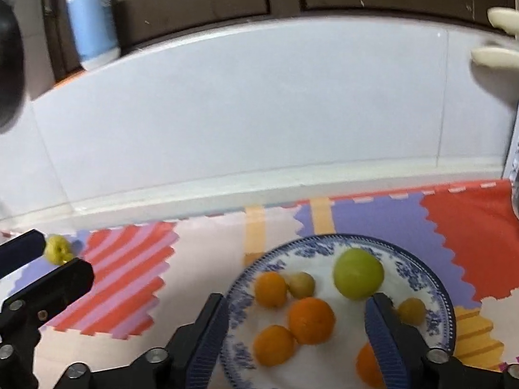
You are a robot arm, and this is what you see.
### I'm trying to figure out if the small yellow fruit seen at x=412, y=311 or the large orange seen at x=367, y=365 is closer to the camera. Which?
The large orange.

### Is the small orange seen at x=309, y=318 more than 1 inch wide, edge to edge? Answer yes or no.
yes

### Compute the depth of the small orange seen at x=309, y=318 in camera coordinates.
Roughly 22.6 centimetres.

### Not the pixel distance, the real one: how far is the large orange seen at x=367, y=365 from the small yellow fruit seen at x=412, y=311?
Best guess: 6.9 centimetres.

